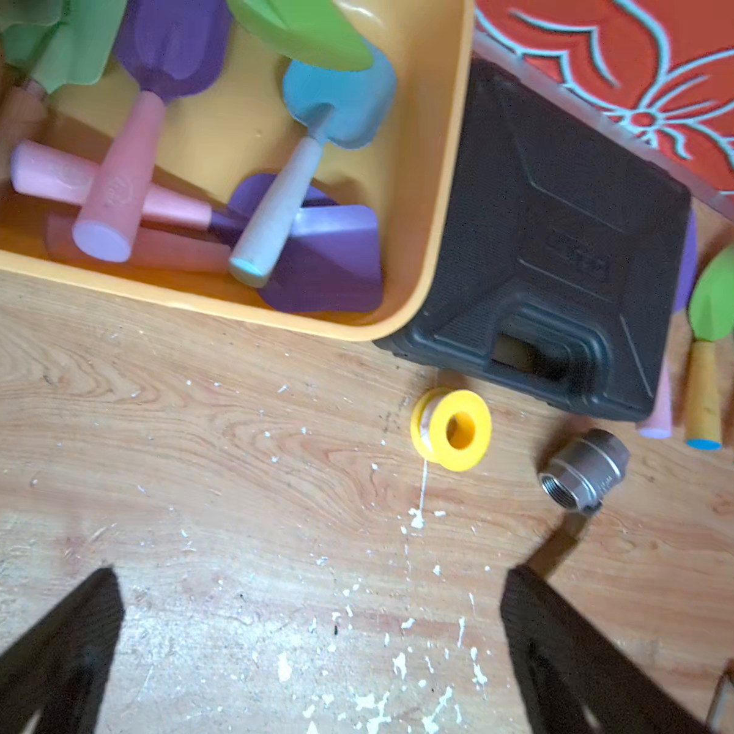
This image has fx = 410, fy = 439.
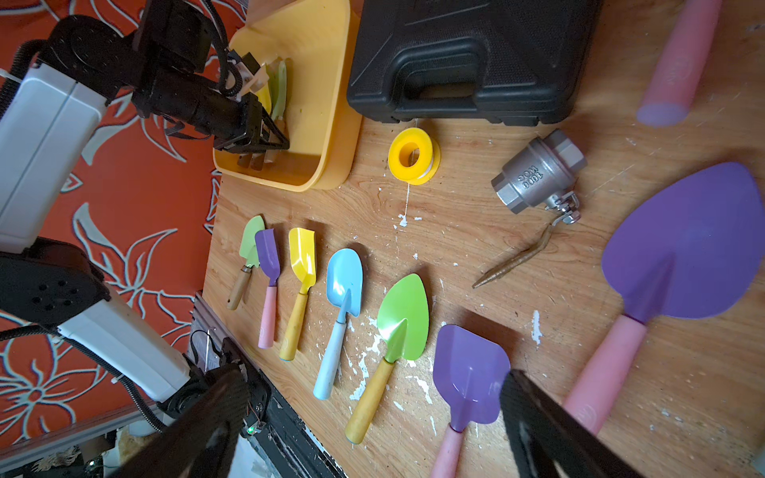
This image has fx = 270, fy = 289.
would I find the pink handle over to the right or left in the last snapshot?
Right.

